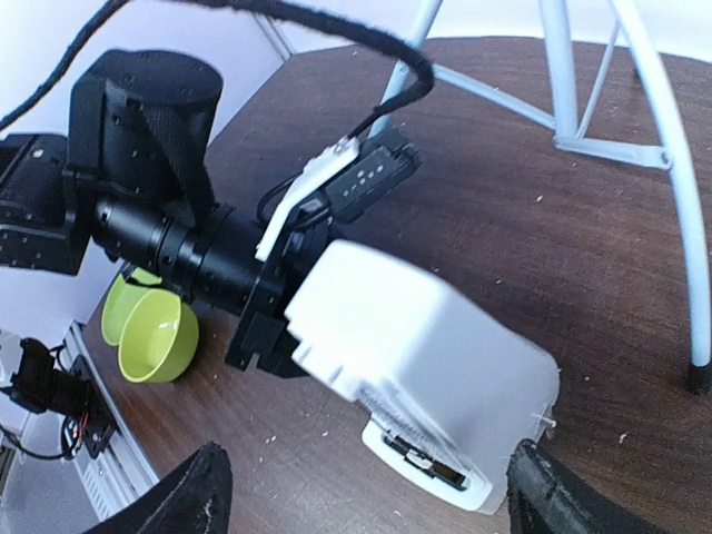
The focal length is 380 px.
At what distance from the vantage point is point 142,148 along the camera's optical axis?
0.142 metres

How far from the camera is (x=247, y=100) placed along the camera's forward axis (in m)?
0.717

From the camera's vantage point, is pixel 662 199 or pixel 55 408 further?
pixel 55 408

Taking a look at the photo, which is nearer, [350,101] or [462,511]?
[462,511]

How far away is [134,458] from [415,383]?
0.434 m

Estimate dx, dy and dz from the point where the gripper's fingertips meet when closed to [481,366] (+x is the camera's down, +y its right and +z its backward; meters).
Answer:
(-0.029, 0.028, 0.002)

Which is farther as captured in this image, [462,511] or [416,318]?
[462,511]

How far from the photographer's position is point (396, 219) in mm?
359

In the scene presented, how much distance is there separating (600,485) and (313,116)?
55.2 centimetres

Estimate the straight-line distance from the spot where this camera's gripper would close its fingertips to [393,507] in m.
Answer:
0.179

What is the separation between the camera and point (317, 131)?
502mm

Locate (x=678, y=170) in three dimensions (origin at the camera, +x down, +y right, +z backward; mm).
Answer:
(-46, 154, -135)

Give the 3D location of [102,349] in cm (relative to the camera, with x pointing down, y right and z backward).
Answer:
(13.1, -39.6, -47.6)

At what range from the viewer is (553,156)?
0.318m

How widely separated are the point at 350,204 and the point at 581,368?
7.46 inches

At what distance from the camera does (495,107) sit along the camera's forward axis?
383 mm

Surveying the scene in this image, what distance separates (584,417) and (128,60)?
1.080 ft

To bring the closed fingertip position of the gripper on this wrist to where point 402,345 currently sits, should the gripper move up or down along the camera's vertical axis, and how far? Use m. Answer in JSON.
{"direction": "up", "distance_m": 0.038}

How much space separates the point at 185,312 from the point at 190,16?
23.43 inches

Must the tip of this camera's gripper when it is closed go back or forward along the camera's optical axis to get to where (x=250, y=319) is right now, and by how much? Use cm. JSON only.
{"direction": "forward", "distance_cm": 8.3}

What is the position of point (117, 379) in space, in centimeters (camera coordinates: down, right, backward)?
(15.7, -33.3, -42.5)

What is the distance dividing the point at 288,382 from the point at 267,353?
14.2cm

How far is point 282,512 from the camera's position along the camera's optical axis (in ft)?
0.835

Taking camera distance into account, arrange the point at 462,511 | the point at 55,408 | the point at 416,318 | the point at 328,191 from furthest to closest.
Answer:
the point at 55,408 > the point at 462,511 > the point at 328,191 > the point at 416,318

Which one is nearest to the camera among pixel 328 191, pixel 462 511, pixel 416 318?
pixel 416 318

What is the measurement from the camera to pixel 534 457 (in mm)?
76

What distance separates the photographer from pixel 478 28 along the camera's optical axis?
485 millimetres
